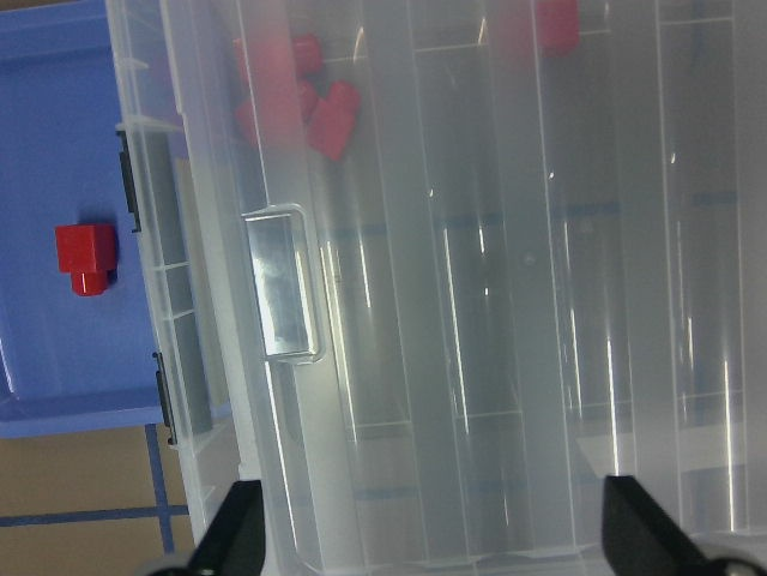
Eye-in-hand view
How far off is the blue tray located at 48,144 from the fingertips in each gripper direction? left 29.0 cm, up 14.2 cm and forward 30.6 cm
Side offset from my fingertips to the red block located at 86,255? left 24.9 cm
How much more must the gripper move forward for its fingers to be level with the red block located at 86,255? 28.0 cm
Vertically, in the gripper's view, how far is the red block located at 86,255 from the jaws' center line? up 5.4 cm
